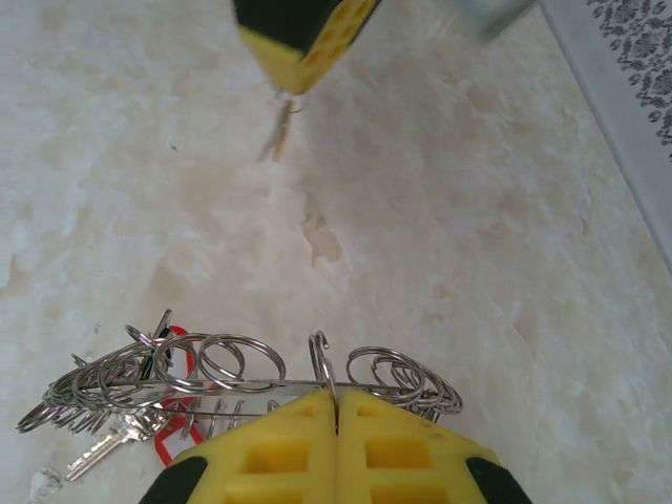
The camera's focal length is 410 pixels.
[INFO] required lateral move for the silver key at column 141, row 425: left
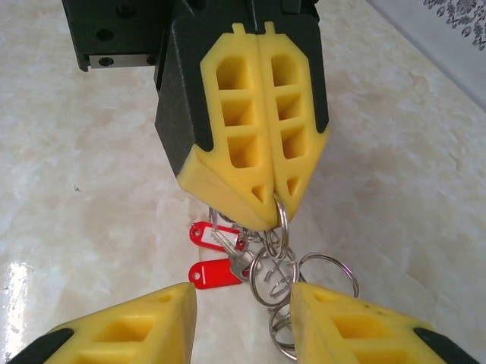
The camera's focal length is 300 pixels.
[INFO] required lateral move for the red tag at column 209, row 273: left
